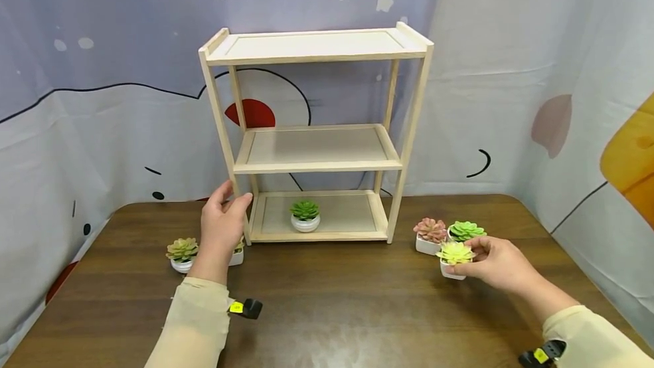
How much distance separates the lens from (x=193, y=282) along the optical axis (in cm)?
41.9

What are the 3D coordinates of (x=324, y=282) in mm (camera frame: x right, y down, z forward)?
(-5, 207, 605)

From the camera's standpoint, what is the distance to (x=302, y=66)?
62.0 cm

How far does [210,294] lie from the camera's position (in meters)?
0.408

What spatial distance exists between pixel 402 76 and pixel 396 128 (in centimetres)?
10.9

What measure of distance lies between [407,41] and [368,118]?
236 millimetres

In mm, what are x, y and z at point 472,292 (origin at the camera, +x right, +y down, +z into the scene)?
(262, 219, 602)

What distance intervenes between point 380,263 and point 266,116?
15.96 inches

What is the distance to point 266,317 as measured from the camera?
0.538m

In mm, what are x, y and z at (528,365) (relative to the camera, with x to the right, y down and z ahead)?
(276, 276, 456)

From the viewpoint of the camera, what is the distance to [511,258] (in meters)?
0.504

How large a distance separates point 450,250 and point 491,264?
7.8cm

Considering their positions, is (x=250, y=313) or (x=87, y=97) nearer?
(x=250, y=313)

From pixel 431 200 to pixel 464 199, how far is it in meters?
0.085

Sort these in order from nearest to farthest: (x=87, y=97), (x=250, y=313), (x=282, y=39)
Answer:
1. (x=250, y=313)
2. (x=282, y=39)
3. (x=87, y=97)

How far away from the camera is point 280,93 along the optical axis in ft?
2.120

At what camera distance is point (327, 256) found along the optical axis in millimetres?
663

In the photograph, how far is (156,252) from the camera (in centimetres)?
65.8

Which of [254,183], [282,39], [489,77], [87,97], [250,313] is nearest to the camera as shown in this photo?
[250,313]

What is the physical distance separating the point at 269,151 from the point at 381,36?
0.916 feet

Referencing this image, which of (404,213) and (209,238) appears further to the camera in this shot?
(404,213)

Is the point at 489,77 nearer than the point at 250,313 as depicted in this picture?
No

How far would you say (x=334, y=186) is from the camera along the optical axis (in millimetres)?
821
